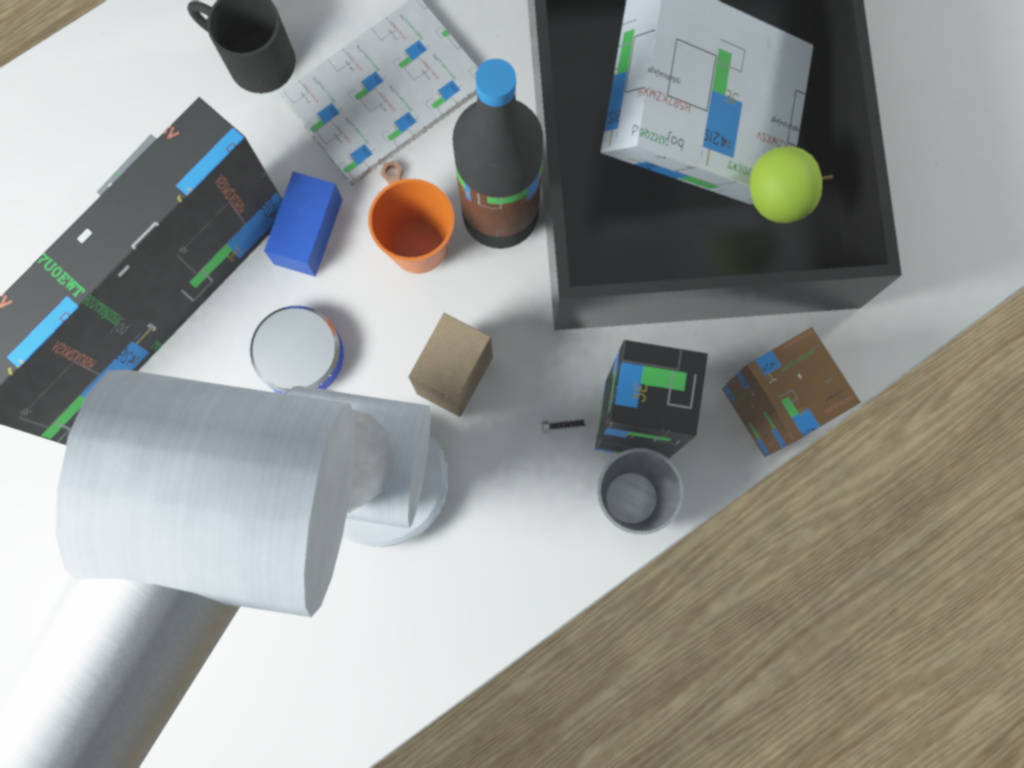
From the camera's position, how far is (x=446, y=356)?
1001 mm

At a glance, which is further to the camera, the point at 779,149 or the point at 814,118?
the point at 814,118

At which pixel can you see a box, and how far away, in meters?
(651,399), 0.901 meters

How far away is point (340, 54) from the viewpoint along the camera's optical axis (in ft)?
3.74

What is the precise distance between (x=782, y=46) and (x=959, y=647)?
47.95 inches

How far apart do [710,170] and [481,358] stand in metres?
0.27

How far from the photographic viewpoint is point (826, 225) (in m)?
1.12

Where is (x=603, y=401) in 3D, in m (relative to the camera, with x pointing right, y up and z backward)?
(0.086, -0.016, -1.064)

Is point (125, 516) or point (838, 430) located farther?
point (838, 430)

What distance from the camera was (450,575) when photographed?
106.2cm

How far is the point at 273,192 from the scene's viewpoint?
105.7cm

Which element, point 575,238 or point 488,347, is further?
point 575,238

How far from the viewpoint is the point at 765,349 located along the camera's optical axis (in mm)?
1100

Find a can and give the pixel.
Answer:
(296, 349)

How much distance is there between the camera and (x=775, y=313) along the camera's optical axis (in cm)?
110.0

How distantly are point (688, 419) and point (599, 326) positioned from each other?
0.741 feet

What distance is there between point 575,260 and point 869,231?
27.6 centimetres

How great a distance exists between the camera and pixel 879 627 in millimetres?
1890

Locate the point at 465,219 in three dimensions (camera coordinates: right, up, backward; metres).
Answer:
(-0.045, 0.158, -1.090)
